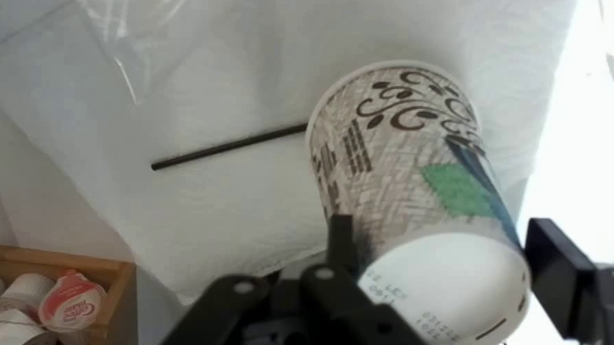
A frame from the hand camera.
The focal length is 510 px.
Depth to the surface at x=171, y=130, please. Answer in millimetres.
281 millimetres
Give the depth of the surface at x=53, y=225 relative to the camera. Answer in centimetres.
32.0 centimetres
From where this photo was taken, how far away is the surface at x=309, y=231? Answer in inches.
12.3 inches
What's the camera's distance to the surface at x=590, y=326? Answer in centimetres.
10.9 centimetres
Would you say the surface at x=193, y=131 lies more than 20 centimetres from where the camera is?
yes
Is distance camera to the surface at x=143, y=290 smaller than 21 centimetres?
no
